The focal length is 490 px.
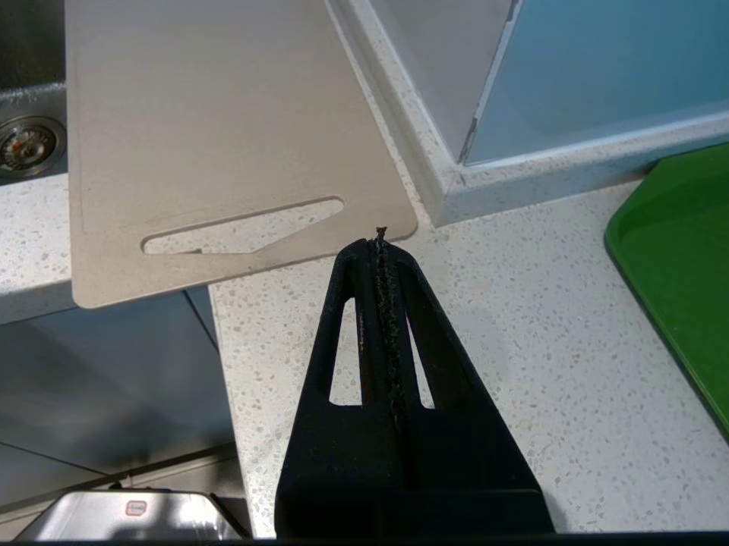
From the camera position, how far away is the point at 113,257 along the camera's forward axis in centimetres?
33.6

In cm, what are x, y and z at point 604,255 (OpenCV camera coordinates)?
(16.9, -1.2, 35.8)

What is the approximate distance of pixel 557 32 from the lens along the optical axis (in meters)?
0.249

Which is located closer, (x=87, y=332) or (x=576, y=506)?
(x=576, y=506)

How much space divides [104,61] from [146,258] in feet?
0.699

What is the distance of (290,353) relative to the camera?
312mm

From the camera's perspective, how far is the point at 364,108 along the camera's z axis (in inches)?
16.03

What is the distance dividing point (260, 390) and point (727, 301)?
0.314 metres

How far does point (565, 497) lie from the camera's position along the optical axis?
27.5 cm

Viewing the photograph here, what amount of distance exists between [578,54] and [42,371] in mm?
498

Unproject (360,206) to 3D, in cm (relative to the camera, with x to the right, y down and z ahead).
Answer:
(-0.4, -4.9, 36.3)

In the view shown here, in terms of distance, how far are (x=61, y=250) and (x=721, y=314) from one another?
45.7cm

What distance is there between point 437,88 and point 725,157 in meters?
0.220

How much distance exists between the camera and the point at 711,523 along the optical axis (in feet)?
0.898

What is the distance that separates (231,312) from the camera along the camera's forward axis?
1.063ft

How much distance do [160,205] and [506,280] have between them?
0.256 m

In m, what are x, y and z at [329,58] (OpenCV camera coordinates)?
(-0.032, -0.191, 0.434)

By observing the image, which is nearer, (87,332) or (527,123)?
(527,123)

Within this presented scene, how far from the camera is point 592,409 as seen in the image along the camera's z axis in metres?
0.301

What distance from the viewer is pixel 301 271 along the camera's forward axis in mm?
341
